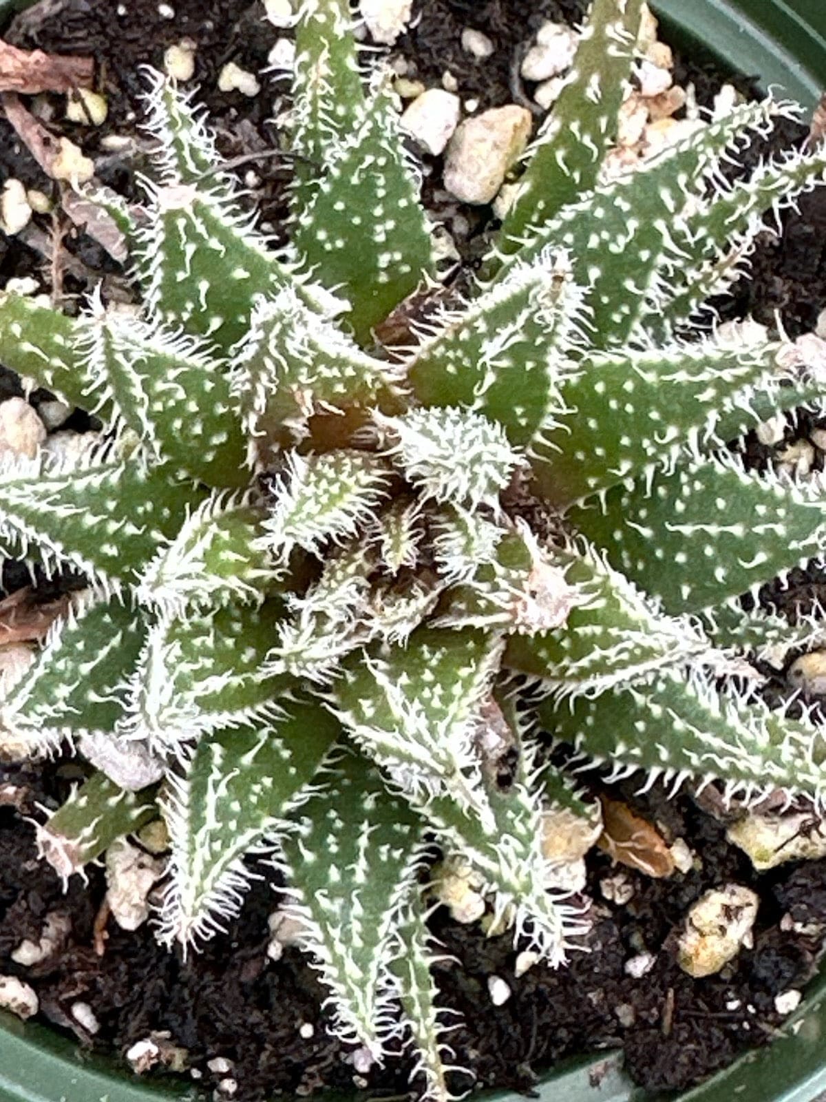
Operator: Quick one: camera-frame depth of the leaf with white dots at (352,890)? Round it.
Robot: About 6 in.
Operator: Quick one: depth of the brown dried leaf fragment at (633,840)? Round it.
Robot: About 6 in.
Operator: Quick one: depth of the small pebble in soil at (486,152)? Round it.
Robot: About 6 in.
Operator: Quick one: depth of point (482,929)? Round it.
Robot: About 6 in.
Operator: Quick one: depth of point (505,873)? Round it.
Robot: About 5 in.
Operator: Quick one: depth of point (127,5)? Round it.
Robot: About 6 in.
